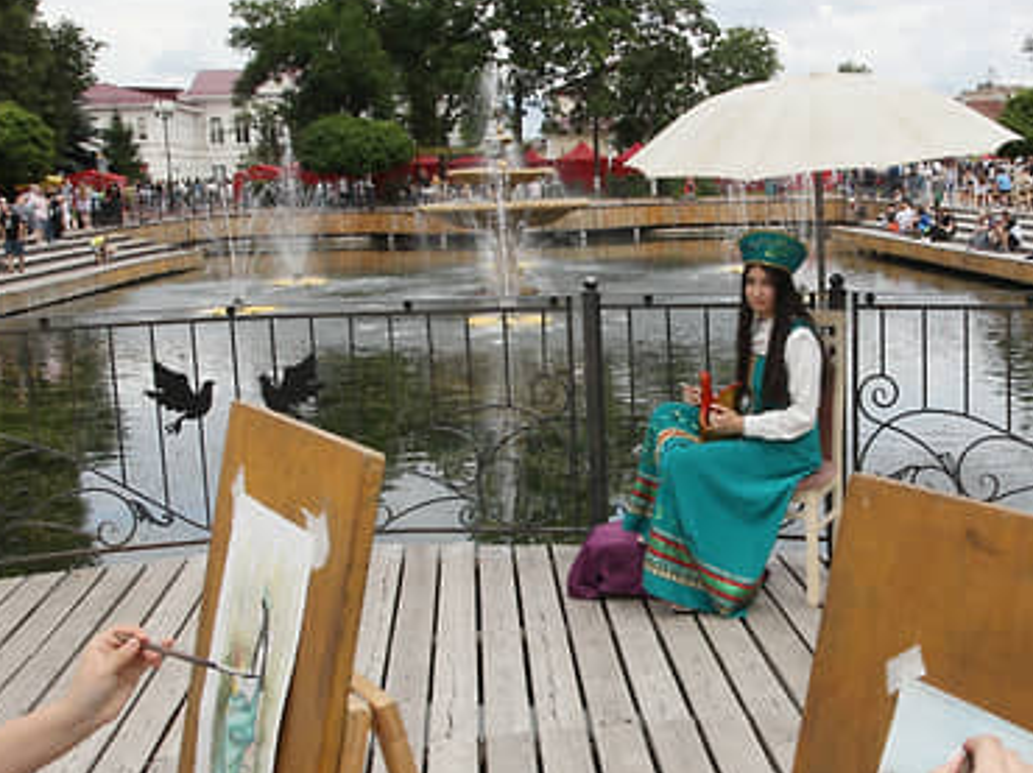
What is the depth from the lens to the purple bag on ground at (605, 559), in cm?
508.2
